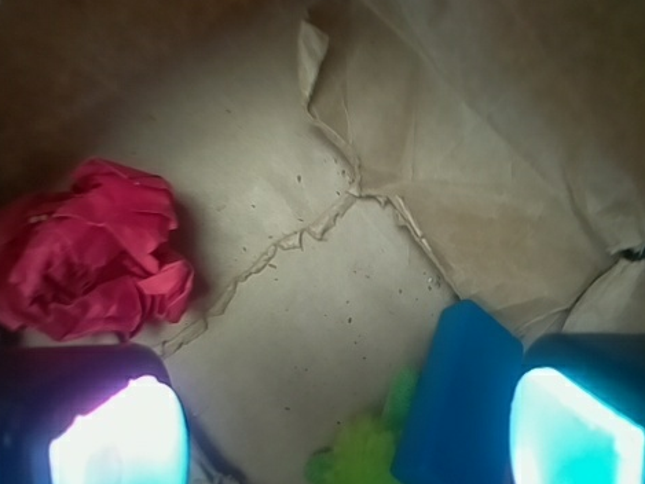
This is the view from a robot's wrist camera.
Need to know the nearer one: the blue block at (460,431) or point (543,168).
A) the blue block at (460,431) B) point (543,168)

A) the blue block at (460,431)

State how much farther from the camera point (312,275) is than point (95,184).
A) 4.1 centimetres B) 2.2 centimetres

A) 4.1 centimetres

Kindly provide the distance between point (217,79) and the blue block at (460,431).
A) 15.9 centimetres B) 34.5 centimetres

A) 15.9 centimetres

Find the distance between point (274,116) and the camera.
A) 18.6 centimetres B) 60.7 centimetres C) 33.6 centimetres D) 10.3 centimetres

A) 18.6 centimetres

Identify the one closer to the camera: point (139,201) or point (339,325).
A) point (139,201) B) point (339,325)

A) point (139,201)

I'd like the distance from the camera to point (217,79).
A) 37.3 centimetres B) 74.9 centimetres C) 18.6 centimetres

C) 18.6 centimetres

Between point (95,184) and point (274,116), how far is it?
A) 66.3 centimetres B) 15.8 centimetres C) 32.4 centimetres D) 7.7 centimetres

D) 7.7 centimetres

